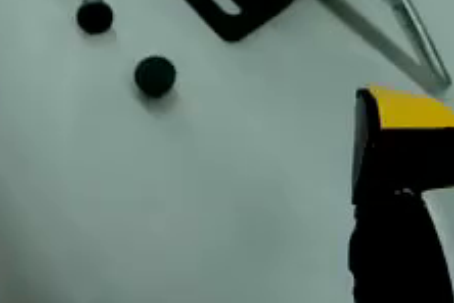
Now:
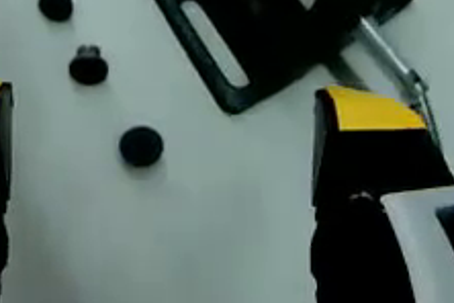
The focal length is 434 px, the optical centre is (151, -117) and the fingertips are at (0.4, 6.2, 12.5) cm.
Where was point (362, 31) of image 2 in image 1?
out of view
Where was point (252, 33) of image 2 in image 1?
out of view
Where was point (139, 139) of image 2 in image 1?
[153, 69]
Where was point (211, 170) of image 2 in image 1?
[221, 93]
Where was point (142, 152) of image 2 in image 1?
[156, 80]
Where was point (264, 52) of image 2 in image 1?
out of view
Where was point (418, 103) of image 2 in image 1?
[401, 0]
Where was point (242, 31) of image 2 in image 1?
out of view
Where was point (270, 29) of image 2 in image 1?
out of view
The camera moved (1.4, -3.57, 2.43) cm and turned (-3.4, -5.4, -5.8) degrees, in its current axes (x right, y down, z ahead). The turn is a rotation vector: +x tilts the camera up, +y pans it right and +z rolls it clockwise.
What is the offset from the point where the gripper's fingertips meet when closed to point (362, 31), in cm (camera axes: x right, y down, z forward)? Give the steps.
Match in image 1: out of view, so can't triangulate
Depth ≈ 17.3 cm
Right of the camera ≈ 9.6 cm
Down from the camera ≈ 6.7 cm
From the fingertips = (right, down, depth) − fingertips = (9.6, 6.7, 17.3) − (0.4, 6.2, 12.5) = (9.2, 0.5, 4.8) cm
Would closing now pinch that exact spot? no
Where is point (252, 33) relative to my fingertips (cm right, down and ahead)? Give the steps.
Match in image 1: out of view, so can't triangulate
Depth ≈ 20.5 cm
Right of the camera ≈ 5.1 cm
Down from the camera ≈ 7.5 cm
From the fingertips = (right, down, depth) − fingertips = (5.1, 7.5, 20.5) − (0.4, 6.2, 12.5) = (4.7, 1.3, 8.0) cm
Would closing now pinch that exact spot? no
